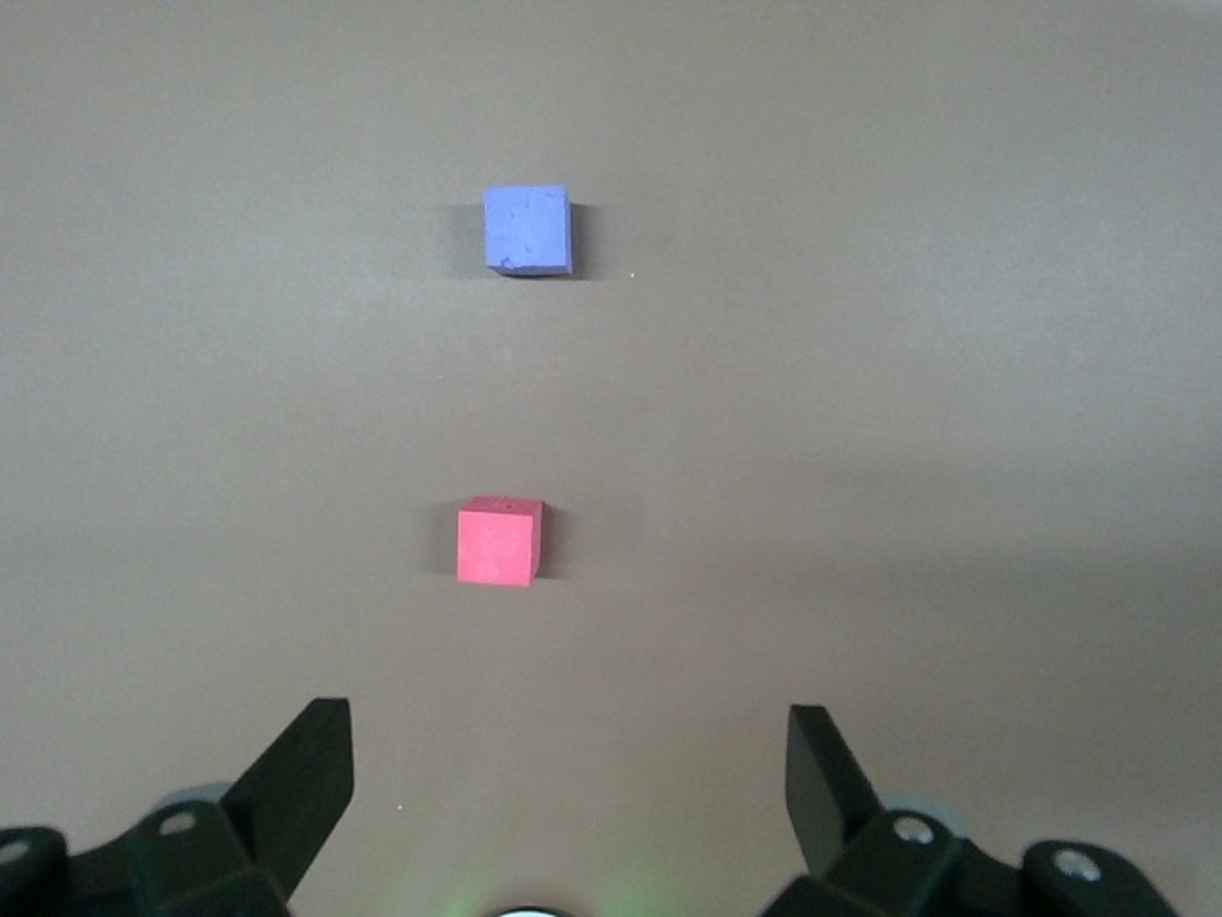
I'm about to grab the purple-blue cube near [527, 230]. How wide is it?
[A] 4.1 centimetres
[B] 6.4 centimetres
[B]
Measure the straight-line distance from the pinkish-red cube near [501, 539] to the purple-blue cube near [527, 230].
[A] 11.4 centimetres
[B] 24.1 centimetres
[B]
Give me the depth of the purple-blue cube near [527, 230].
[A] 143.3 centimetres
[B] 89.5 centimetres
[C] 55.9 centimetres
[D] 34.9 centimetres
[C]
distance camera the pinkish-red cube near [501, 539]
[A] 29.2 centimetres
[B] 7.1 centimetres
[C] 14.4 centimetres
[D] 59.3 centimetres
[D]
